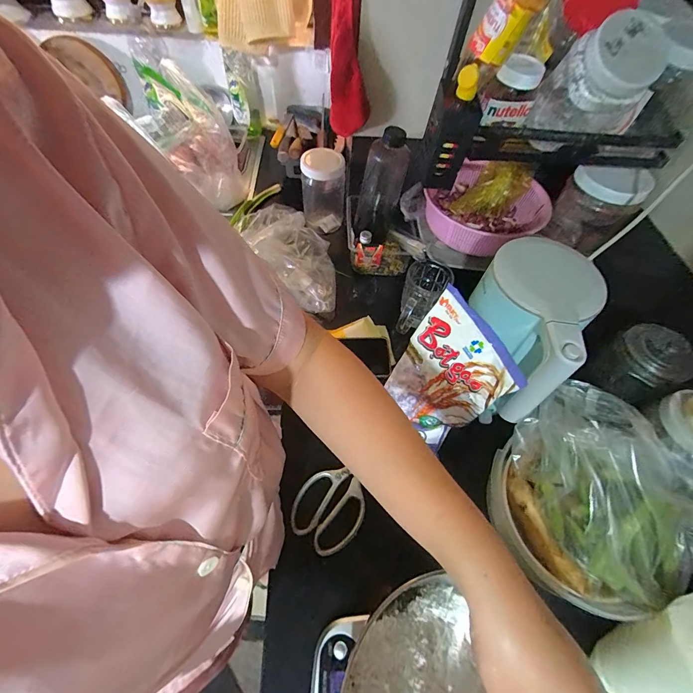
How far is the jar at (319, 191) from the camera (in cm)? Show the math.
Opposite edges: (323, 147), (323, 234)
Real span ≈ 19.1 cm
Span in pixels = 234 - 147 = 87 px
Focal length ≈ 350 px
Distance = focal length * real span / span in pixels = 350 * 19.1 / 87 = 76.8 cm
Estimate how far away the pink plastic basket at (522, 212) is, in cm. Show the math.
Opposite edges: (424, 209), (552, 209)
Real span ≈ 23.1 cm
Span in pixels = 552 - 424 = 128 px
Distance = focal length * real span / span in pixels = 350 * 23.1 / 128 = 63.2 cm
